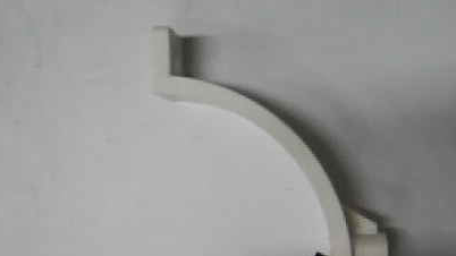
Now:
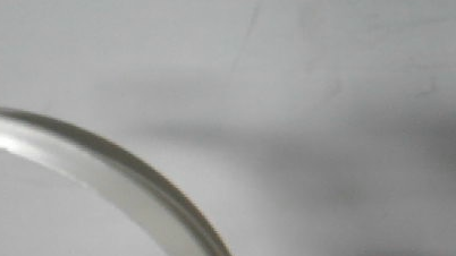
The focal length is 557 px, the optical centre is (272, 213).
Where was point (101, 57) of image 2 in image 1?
out of view
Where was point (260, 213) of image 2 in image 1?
out of view
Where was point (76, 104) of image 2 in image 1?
out of view
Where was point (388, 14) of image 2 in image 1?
out of view
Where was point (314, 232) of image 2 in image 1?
out of view
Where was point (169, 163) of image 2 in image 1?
out of view
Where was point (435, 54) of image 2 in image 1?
out of view
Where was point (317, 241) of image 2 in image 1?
out of view
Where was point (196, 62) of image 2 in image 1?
out of view
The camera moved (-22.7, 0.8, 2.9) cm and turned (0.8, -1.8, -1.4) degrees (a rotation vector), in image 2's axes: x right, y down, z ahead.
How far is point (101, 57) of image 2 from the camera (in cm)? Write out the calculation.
Match in image 1: out of view, so can't triangulate
Depth ≈ 19.1 cm
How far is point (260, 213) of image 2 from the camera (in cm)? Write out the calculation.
Match in image 1: out of view, so can't triangulate
Depth ≈ 19.0 cm
